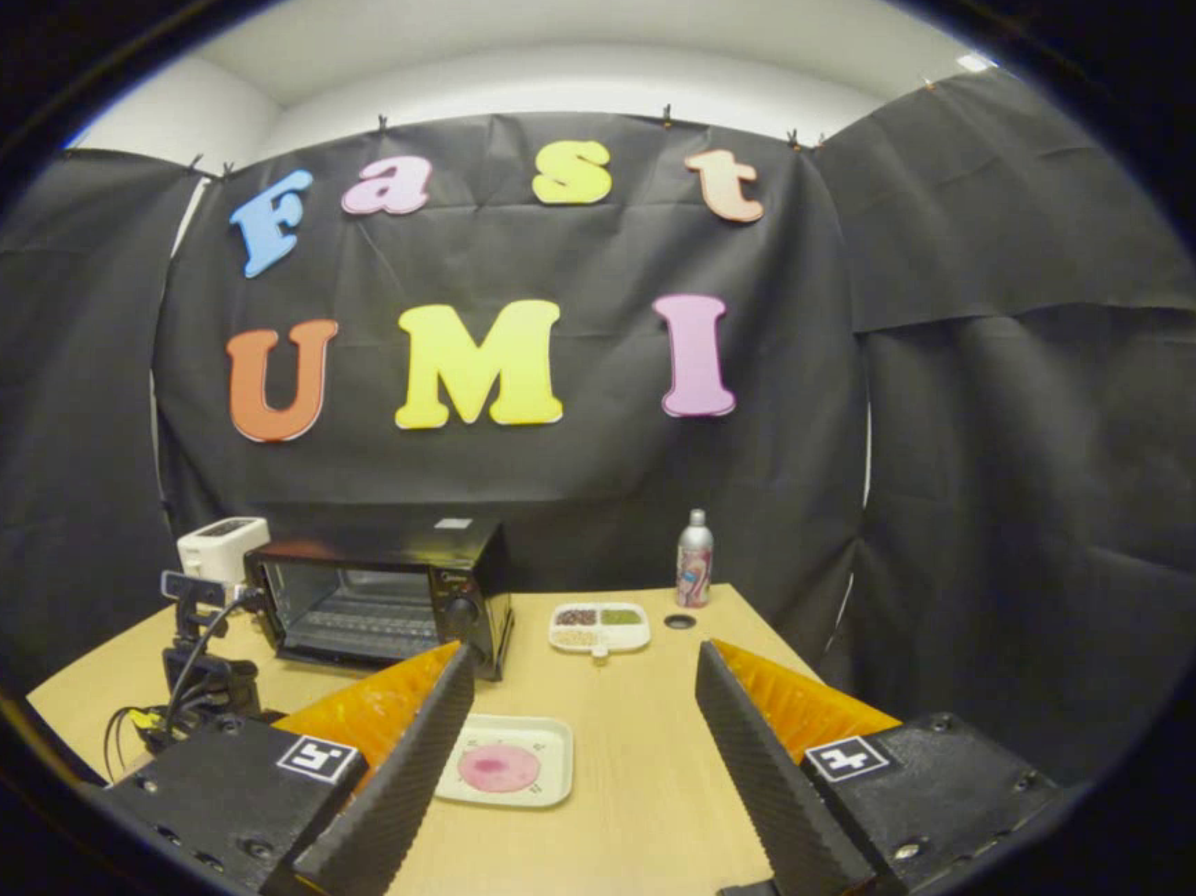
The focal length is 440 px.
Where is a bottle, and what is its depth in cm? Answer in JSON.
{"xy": [696, 539], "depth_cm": 72.4}
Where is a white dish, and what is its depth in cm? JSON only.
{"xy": [605, 638], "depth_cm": 63.0}
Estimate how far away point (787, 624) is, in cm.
94.5
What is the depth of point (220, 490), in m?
0.818
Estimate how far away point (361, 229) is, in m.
0.796
